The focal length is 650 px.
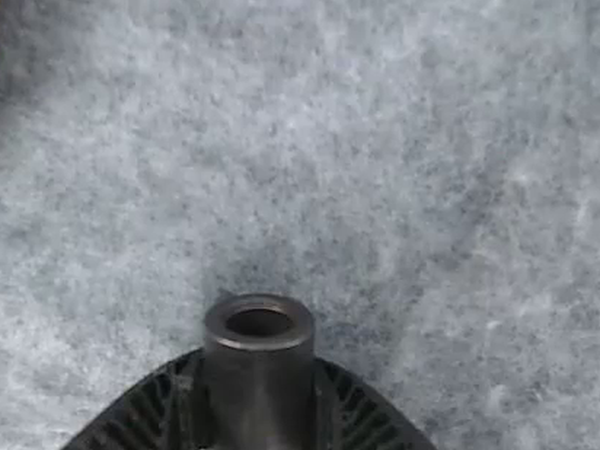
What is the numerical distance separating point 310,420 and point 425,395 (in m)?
0.026

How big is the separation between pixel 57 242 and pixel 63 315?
1.4 centimetres

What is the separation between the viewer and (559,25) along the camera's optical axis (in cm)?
11.9

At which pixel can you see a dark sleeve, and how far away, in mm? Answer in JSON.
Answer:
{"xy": [257, 421], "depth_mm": 106}

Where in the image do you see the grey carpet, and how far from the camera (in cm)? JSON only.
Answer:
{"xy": [520, 139], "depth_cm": 12.2}

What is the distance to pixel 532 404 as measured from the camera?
4.98 inches

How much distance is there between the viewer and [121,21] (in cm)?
11.9

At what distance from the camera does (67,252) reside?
0.123 meters

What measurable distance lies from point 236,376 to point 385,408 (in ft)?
0.080

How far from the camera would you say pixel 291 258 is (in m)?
0.124

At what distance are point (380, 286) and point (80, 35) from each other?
71 millimetres

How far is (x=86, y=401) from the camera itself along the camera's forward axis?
0.411ft

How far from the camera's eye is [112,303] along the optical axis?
0.407ft

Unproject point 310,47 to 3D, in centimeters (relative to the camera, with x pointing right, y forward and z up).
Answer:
(0.2, 12.0, 3.2)

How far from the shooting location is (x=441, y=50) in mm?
120

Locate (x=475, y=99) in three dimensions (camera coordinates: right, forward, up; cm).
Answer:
(3.2, 12.1, 2.3)
